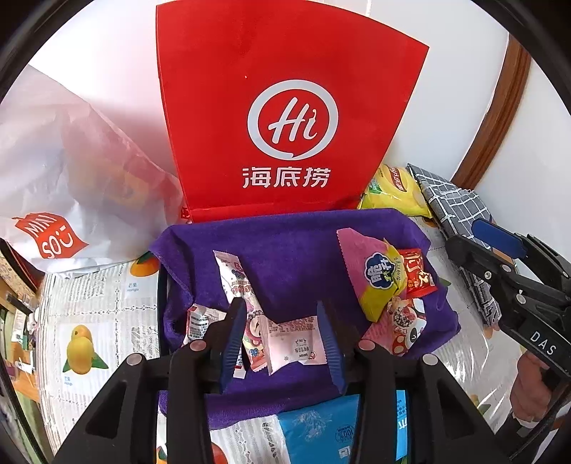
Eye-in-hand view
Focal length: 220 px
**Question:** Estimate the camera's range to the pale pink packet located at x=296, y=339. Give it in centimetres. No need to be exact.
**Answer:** Approximately 19 cm.

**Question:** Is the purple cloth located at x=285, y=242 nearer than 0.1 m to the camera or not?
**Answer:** no

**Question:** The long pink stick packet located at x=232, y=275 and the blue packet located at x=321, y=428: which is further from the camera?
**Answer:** It would be the long pink stick packet.

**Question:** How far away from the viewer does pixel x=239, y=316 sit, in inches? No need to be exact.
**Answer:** It's about 4 in away.

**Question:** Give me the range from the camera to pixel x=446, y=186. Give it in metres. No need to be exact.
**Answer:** It's about 0.40 m away.

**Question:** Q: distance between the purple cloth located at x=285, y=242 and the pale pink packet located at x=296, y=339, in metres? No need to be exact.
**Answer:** Just about 0.13 m.

